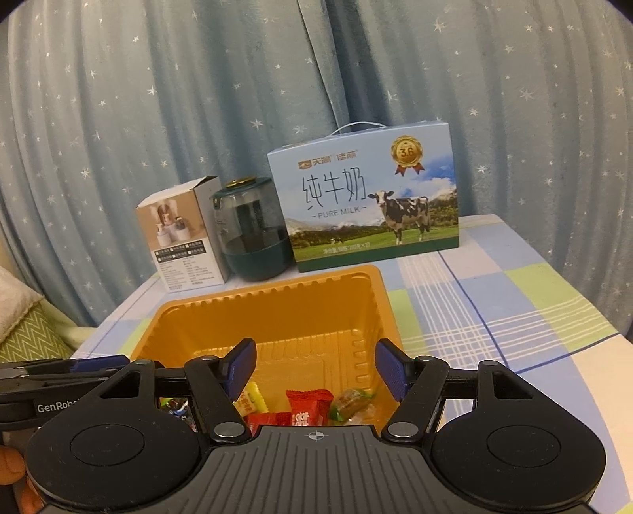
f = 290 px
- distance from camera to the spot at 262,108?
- 61.3 centimetres
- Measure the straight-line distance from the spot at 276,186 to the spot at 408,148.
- 20.5 centimetres
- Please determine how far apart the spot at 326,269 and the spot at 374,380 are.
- 25.8 centimetres
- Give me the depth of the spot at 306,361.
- 30.5 centimetres
